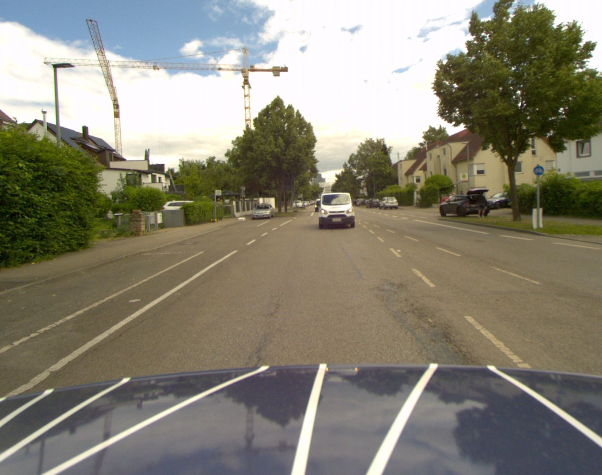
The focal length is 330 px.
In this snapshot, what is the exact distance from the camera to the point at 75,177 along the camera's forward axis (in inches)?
391

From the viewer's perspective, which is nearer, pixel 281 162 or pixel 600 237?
pixel 600 237

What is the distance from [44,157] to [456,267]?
12136mm

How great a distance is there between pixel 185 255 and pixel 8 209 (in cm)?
452

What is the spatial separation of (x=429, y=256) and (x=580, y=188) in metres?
14.2

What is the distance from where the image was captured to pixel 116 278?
827 cm

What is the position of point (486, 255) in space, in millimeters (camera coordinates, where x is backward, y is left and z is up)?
(-9024, -5312, -491)

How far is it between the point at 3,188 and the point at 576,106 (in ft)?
62.9

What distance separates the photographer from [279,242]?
1366 cm

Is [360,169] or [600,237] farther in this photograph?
[360,169]

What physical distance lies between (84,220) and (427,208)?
34245 mm

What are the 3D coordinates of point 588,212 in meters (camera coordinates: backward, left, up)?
(-16.12, -15.19, 1.32)

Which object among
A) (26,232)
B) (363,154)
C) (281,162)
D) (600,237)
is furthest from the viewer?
(363,154)

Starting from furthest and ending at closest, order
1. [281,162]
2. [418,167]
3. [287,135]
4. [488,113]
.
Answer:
[418,167] > [281,162] > [287,135] > [488,113]

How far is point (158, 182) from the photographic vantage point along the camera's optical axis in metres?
41.4

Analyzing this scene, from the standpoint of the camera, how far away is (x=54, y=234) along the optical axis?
10.1 meters

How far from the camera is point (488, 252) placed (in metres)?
9.52

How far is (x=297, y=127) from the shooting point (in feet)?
110

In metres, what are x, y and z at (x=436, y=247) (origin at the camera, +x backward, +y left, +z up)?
(-10.74, -4.57, -0.30)

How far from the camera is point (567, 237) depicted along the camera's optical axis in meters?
11.3

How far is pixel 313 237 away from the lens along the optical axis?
594 inches

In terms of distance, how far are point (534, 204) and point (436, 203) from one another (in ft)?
60.0

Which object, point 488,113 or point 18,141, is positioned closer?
point 18,141
